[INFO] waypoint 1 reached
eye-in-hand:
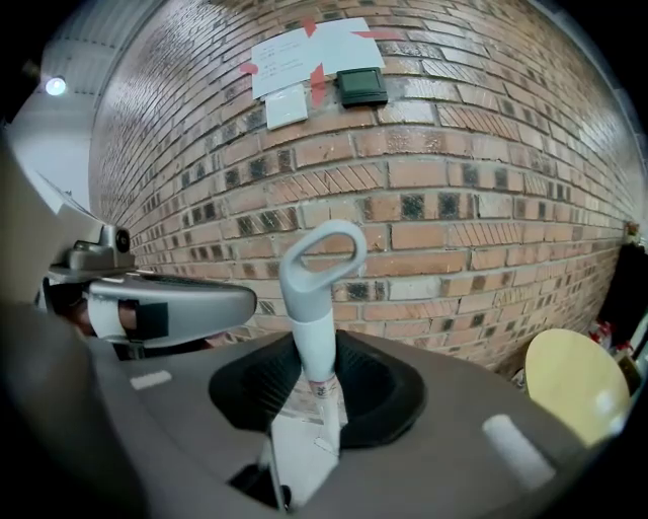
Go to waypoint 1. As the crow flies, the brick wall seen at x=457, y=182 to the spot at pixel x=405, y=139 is 0.132 meters.
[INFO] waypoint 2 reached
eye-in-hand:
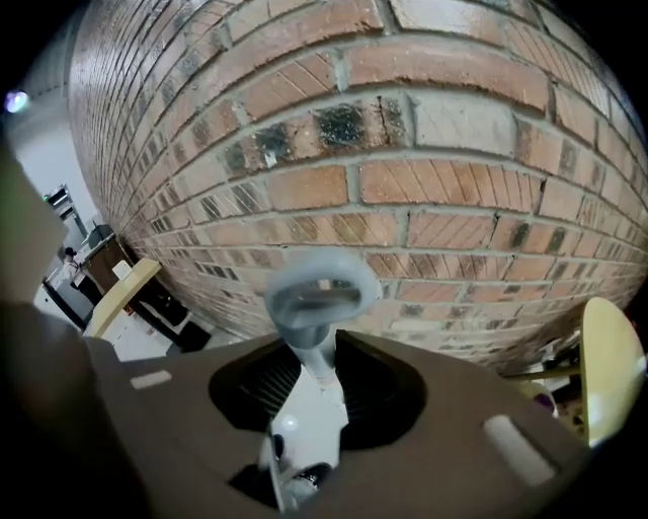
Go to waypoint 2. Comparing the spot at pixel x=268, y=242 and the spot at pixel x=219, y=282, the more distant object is the spot at pixel x=219, y=282.
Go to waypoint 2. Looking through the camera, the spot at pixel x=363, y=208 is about 0.177 meters away.
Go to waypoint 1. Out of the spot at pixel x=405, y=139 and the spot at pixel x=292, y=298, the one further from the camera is the spot at pixel x=405, y=139.
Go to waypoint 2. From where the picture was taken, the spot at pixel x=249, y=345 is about 0.071 meters away.
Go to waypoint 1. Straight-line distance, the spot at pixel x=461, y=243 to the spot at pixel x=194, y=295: 0.415 meters.
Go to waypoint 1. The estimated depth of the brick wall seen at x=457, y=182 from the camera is 0.226 meters.
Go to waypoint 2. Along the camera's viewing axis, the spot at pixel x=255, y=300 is 0.443 meters out.
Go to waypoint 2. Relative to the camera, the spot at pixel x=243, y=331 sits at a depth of 0.828 meters.
